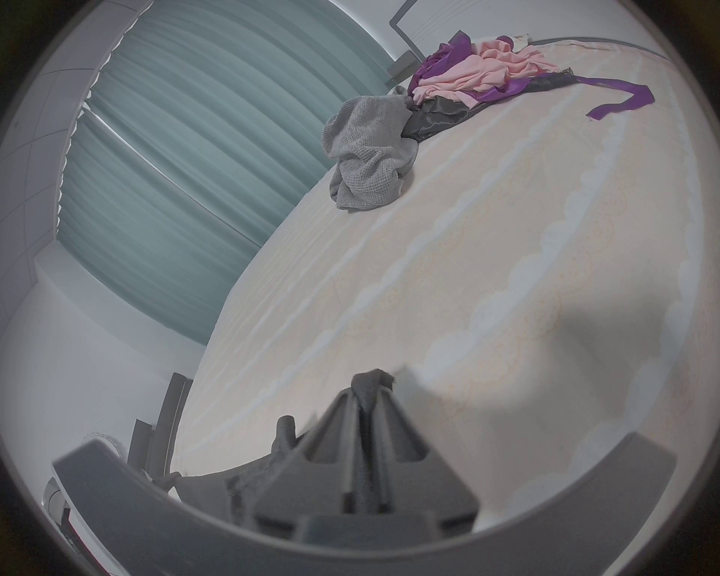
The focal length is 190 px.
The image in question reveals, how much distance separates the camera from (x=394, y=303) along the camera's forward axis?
13.3 centimetres

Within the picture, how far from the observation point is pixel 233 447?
175 millimetres

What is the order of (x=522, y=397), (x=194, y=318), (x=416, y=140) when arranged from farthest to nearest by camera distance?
(x=194, y=318), (x=416, y=140), (x=522, y=397)

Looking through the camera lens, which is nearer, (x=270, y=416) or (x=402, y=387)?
(x=402, y=387)

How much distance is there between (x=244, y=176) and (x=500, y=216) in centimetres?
155.8

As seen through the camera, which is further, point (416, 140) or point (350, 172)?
point (416, 140)

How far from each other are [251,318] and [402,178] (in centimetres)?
39.2

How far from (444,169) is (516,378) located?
20.5 centimetres

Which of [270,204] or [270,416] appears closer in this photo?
[270,416]

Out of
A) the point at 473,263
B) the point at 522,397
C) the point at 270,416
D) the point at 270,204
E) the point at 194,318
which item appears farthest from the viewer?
the point at 194,318

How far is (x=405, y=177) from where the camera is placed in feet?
0.76

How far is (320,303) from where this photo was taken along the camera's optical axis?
205 millimetres

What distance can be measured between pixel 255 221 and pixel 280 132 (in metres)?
0.67

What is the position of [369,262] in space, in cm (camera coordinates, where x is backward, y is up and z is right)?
(-18.2, 2.5, 0.9)

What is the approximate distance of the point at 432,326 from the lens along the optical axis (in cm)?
10.4

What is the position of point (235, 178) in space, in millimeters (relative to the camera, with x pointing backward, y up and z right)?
(-1122, 782, -881)

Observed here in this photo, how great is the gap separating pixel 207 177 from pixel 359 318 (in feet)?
5.38

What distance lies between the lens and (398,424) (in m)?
0.06

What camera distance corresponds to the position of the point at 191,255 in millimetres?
1355

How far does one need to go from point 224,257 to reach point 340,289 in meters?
1.72

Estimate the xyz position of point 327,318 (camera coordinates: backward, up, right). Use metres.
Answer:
(-0.179, -0.028, -0.030)

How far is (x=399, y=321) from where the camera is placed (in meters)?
0.12

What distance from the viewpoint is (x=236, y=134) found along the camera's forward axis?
94.8cm
